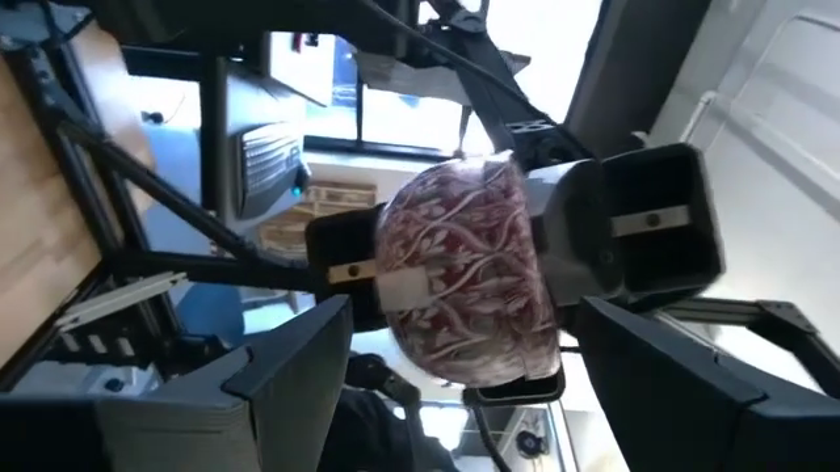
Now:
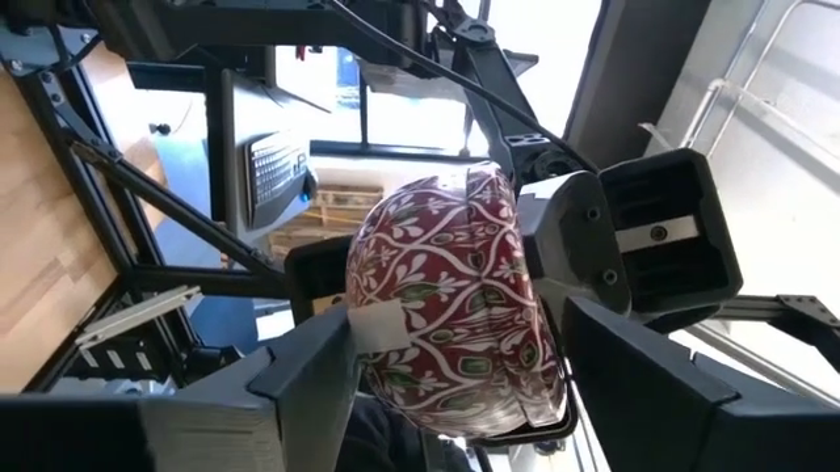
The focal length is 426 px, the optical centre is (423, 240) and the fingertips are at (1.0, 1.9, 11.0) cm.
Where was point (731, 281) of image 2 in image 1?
[715, 267]
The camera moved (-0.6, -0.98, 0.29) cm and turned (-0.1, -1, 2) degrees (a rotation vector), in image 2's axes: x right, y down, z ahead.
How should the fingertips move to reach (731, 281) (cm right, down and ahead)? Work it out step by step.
Same point in image 1: (715, 267)
Lens distortion: small
Corrected for the turn = (715, 267) rotated by (0.1, 1, -2) degrees = (727, 256)
Disparity in y = 256 − 281 = -25 px
Pixels from centre = 256 − 240 = 16 px
Depth = (focal length × move down − pixels from centre × move ahead) ÷ disparity = (426 × (-0.98) − 16 × 0.29) ÷ (-25) = (-417.48 − 4.64) ÷ (-25) = -422.12 ÷ (-25) = 16.9 cm
Right of the camera ≈ 12.4 cm
Down from the camera ≈ 1.6 cm
Offset = (right, down, depth) − fingertips = (12.4, 1.6, 16.9) − (1.0, 1.9, 11.0) = (11.4, -0.3, 5.9) cm
Is that point where the fingertips would close? no
